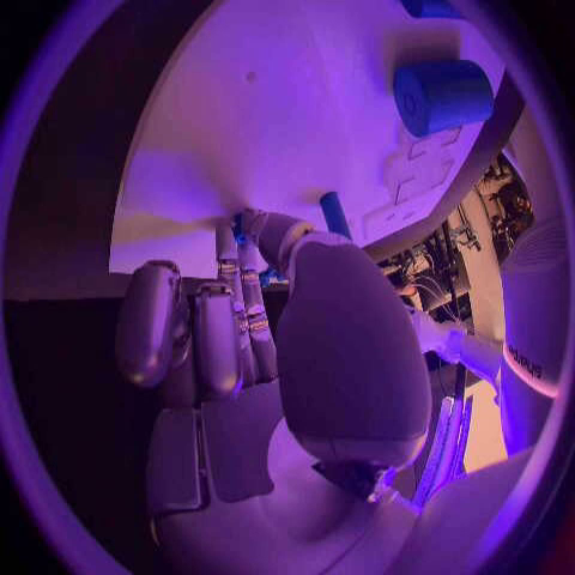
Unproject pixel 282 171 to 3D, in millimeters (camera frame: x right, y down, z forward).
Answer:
(-1, -60, 96)

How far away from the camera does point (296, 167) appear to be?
3.77 inches

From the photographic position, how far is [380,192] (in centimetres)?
14.7

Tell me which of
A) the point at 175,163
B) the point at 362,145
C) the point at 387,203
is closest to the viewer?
the point at 175,163

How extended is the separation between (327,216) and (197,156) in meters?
0.10

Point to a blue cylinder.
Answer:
(443, 97)

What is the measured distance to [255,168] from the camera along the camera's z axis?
8.7 cm

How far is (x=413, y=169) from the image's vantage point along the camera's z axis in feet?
0.33

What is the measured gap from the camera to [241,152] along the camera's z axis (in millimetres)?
74

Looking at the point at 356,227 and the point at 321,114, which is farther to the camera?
the point at 356,227

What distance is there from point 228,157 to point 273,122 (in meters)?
0.03

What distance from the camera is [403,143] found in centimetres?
8.6

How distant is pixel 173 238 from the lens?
113 mm

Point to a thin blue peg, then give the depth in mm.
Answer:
[336,215], 118 mm

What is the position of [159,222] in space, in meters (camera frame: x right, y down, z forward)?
(-0.087, -0.036, 0.091)

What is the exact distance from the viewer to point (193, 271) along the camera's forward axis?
182 mm

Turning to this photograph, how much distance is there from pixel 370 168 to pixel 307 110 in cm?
7.8

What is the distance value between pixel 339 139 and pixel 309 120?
26mm

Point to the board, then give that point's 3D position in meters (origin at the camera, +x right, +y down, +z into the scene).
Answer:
[277, 108], at (-0.003, -0.067, 0.059)

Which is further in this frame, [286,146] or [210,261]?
[210,261]
